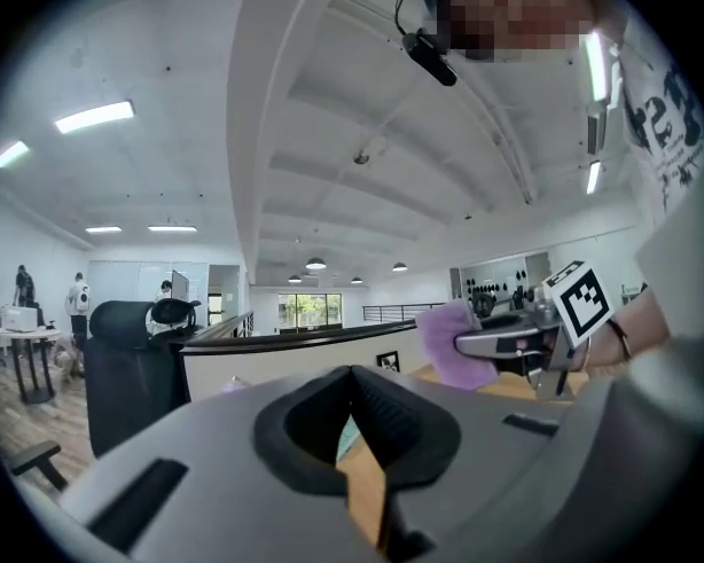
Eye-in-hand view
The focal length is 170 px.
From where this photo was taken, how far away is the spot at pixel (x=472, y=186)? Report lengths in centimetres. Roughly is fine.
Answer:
321
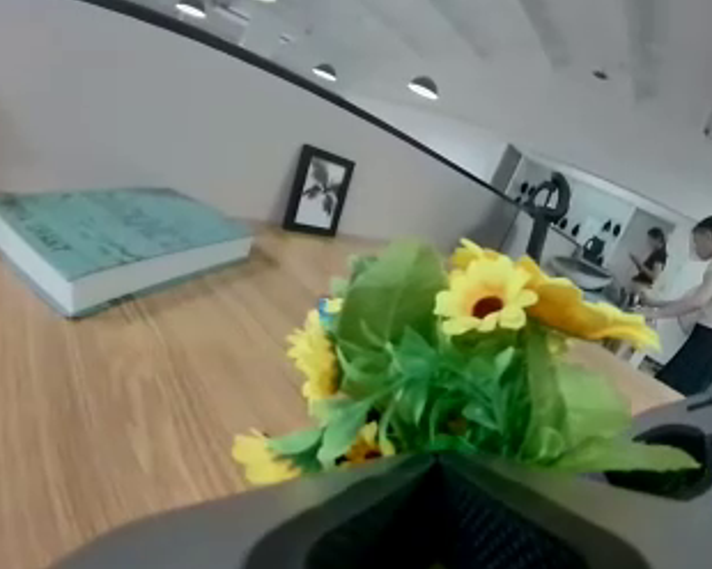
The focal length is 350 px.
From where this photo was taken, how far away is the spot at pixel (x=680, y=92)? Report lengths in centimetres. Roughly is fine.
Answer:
285
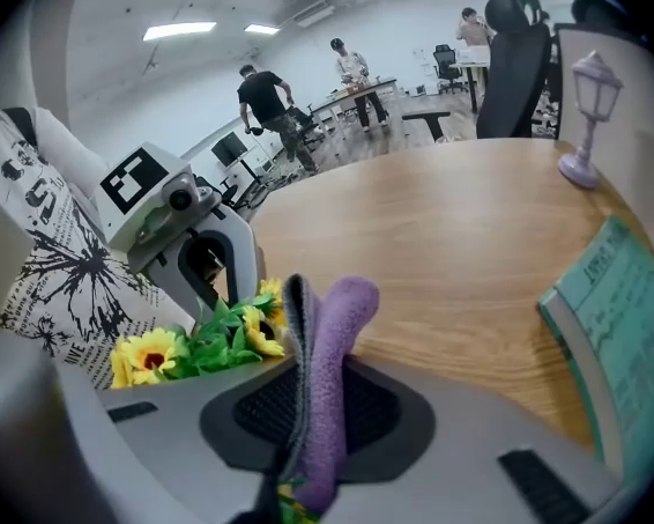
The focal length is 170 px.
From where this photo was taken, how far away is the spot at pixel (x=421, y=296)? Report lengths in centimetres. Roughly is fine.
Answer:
16
